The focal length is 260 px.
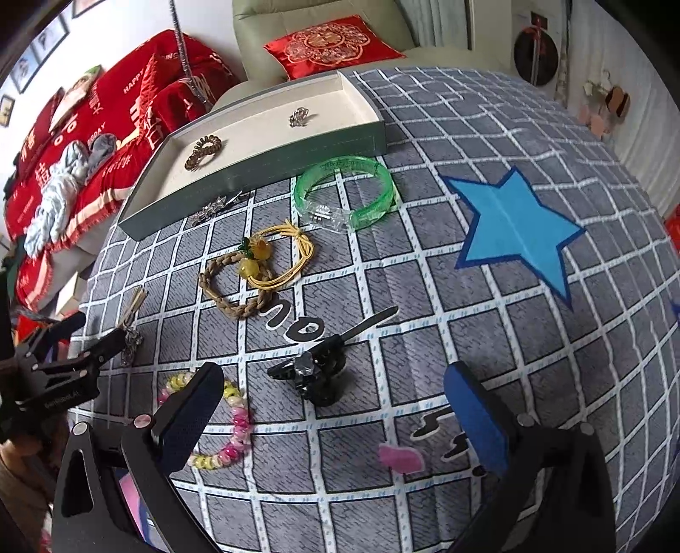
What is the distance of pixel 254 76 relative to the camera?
80.8cm

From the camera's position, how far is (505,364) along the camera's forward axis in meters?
0.11

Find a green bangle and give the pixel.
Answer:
(344, 198)

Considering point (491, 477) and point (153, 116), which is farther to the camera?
point (153, 116)

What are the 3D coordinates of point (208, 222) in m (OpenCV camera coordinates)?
(-0.114, -0.062, 0.214)

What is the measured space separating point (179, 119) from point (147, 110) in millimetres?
136

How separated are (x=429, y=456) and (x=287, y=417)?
7.6 centimetres

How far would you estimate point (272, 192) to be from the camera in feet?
0.69

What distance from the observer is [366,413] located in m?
0.12

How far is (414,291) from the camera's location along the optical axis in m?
0.14

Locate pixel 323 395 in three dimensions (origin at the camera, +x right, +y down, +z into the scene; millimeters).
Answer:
(-5, 52, 122)

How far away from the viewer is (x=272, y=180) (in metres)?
0.21

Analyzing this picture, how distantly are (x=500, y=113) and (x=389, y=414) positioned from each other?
0.35 metres

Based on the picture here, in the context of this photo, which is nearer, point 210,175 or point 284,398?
point 284,398

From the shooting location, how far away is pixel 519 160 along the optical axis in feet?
0.59

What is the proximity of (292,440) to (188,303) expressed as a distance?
0.12 meters

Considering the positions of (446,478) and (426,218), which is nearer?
(446,478)

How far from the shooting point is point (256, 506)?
0.338ft
